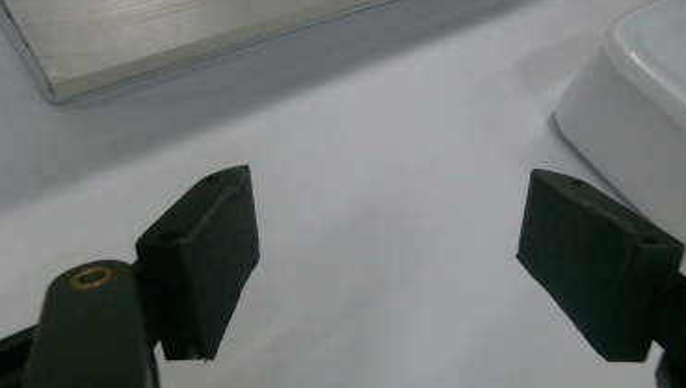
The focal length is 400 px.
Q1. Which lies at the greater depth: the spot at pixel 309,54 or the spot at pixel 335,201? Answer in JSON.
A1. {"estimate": "spot at pixel 309,54"}

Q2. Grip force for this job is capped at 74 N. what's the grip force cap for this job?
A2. 74 N

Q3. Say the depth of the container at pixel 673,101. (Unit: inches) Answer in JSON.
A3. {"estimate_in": 7.0}

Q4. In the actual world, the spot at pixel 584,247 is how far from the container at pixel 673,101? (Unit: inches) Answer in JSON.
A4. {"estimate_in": 5.9}

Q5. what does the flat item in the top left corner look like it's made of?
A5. Light wood or a wood-look material

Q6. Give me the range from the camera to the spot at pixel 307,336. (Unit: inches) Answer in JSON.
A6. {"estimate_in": 6.2}

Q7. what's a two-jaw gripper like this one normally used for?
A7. Grasping and holding objects

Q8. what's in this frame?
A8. Two dark gripper fingers are open over a white surface, with part of a wood-look panel or box at the top left and a rounded white object at the right edge.

